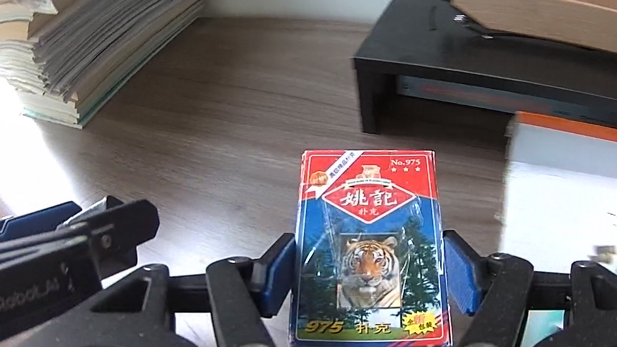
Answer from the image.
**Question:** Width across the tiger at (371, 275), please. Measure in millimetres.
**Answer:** About 20 millimetres across.

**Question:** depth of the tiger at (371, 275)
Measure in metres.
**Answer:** About 0.124 metres.

